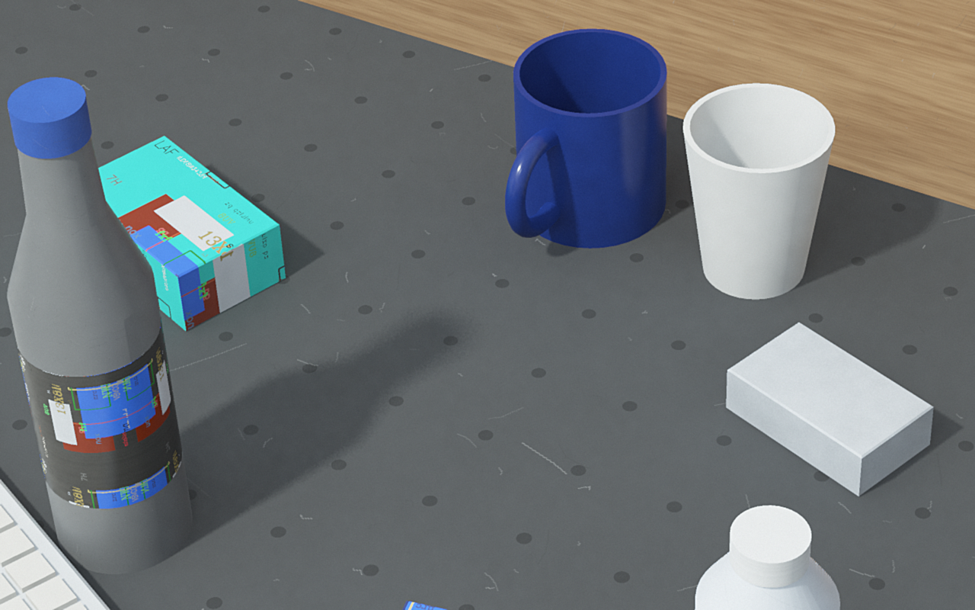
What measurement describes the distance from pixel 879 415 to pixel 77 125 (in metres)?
0.383

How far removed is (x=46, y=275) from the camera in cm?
101.0

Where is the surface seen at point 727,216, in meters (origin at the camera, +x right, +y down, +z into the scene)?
(0.112, -0.041, 1.195)

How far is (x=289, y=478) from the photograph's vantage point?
114.8cm

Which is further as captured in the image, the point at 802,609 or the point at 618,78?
the point at 618,78

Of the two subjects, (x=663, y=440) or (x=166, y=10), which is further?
(x=166, y=10)

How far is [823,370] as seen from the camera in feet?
3.781

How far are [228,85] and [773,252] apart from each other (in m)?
0.342

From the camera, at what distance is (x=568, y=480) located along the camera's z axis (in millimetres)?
1140

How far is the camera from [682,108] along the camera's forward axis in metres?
1.542

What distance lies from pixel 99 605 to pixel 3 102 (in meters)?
0.400

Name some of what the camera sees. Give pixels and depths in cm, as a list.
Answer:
- box (829, 408): 113.3 cm
- cup (755, 203): 118.3 cm

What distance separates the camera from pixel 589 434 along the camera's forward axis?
45.76 inches

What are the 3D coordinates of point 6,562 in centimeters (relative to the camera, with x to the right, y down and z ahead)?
(-20.6, 11.0, 109.2)

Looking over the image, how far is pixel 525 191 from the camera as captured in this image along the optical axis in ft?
3.986

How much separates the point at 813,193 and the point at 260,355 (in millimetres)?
272

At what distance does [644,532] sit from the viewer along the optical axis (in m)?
1.113

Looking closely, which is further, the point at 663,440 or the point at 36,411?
the point at 663,440
